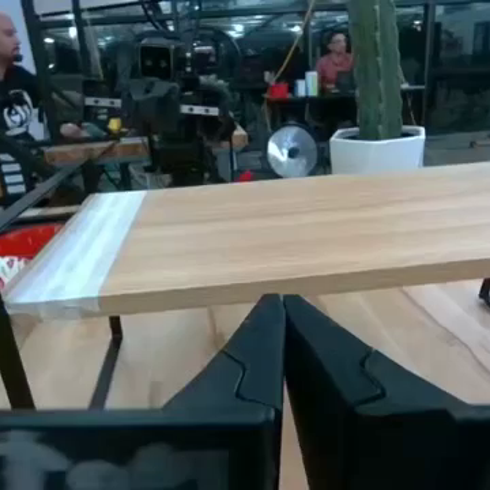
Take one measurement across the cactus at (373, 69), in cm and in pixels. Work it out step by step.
Actual span ≈ 6.1 cm
Edges: (355, 71), (399, 67)
Apparent span = √((399 - 355)² + (71 - 67)²) = 44 px
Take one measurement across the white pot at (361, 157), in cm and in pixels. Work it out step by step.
Actual span ≈ 12.6 cm
Edges: (331, 152), (424, 148)
Apparent span = √((424 - 331)² + (152 - 148)²) = 93 px
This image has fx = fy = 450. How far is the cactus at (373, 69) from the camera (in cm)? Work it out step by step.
Distance = focal length · actual span / apparent span = 450 · 6.1 / 44 = 62.4 cm
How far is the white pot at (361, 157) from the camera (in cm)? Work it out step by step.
Distance = focal length · actual span / apparent span = 450 · 12.6 / 93 = 61.0 cm
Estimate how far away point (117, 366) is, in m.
0.418
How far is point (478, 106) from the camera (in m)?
4.536
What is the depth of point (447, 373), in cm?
37.4
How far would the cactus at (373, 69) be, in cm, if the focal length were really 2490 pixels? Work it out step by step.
Distance = focal length · actual span / apparent span = 2490 · 6.1 / 44 = 345.2 cm
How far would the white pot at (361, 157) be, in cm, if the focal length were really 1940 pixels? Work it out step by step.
Distance = focal length · actual span / apparent span = 1940 · 12.6 / 93 = 262.8 cm
